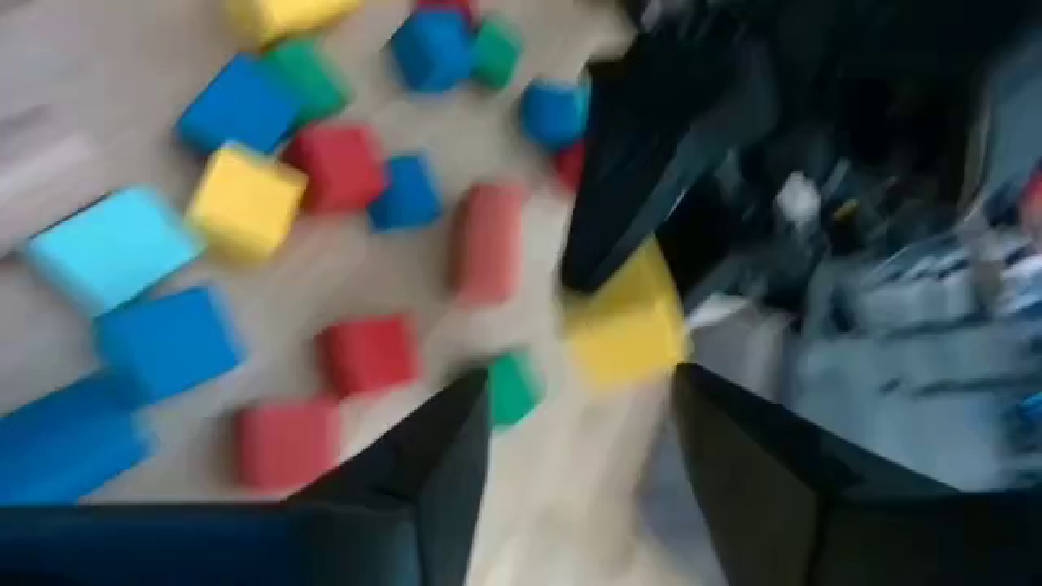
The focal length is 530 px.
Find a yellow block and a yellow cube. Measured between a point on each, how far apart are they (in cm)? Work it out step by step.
Yellow block: at (624, 324), depth ~ 14.6 cm
Yellow cube: at (251, 188), depth ~ 18.7 cm
Difference across the image ~ 13.3 cm
Depth difference = 18.7 - 14.6 = 4.1 cm
Distance = sqrt(difference across the image**2 + depth difference**2) = sqrt(13.3**2 + 4.1**2) = 13.9 cm
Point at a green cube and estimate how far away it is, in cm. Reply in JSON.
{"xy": [295, 57], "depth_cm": 21.9}
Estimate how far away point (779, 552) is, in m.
0.07
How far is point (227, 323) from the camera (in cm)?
17.3
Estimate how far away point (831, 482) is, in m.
0.06
